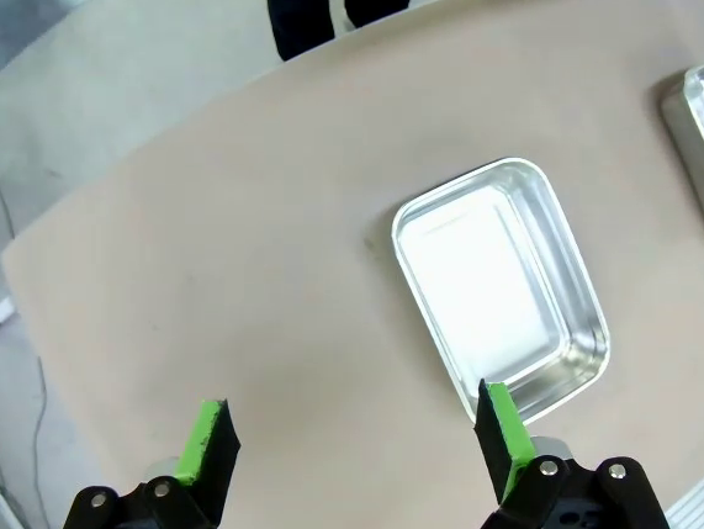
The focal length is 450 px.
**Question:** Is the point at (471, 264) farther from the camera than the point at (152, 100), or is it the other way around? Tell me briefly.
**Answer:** The point at (152, 100).

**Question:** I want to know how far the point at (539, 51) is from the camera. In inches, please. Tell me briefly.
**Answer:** I'd estimate 14.5 inches.

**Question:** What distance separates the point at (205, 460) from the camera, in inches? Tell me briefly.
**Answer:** Estimated at 4.2 inches.

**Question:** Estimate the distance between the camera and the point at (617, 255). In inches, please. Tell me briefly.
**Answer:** I'd estimate 14.5 inches.

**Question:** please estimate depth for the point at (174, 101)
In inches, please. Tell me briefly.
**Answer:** About 49.8 inches from the camera.

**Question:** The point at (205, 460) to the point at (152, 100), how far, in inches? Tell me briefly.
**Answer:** They're about 55.8 inches apart.

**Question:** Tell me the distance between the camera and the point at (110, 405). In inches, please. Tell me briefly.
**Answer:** 13.5 inches, roughly.

